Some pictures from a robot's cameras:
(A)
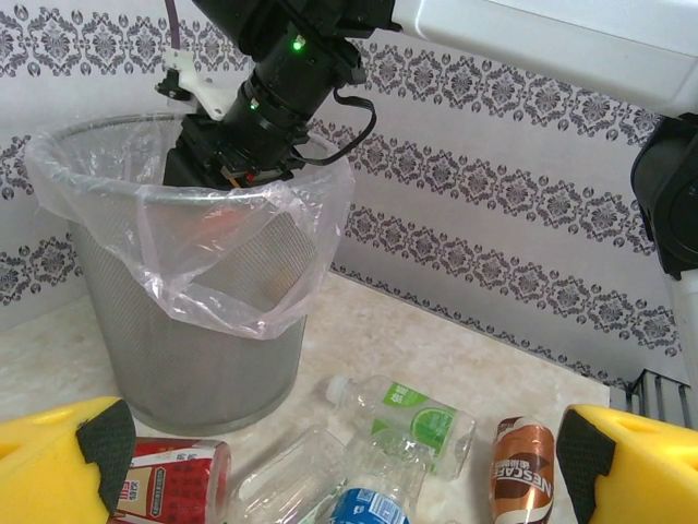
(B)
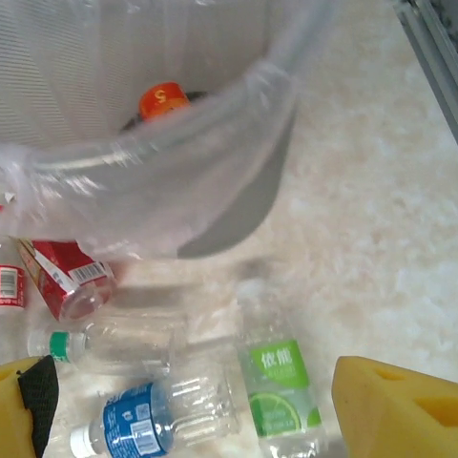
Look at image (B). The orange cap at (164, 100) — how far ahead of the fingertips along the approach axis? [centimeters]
About 36.1 cm.

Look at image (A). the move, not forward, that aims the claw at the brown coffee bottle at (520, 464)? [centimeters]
Approximately 16.4 cm right and 26.8 cm down.

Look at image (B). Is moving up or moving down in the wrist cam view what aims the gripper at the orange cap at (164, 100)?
Up, as the camera sees it.

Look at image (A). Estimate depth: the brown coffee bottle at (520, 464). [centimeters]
It's about 39.6 cm away.

